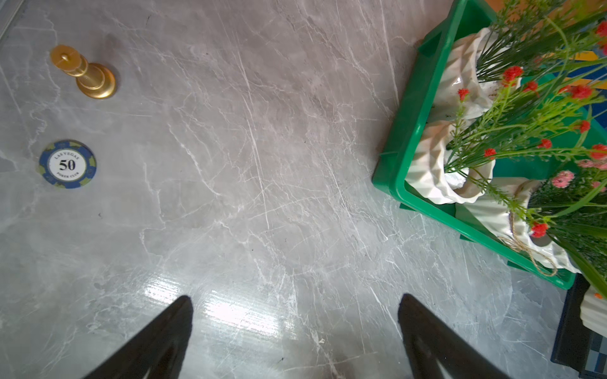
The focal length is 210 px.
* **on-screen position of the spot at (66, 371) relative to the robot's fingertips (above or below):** below
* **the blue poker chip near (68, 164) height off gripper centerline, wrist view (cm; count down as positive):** -1.8
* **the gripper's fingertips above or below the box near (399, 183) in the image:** below
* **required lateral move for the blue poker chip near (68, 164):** left
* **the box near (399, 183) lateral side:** right
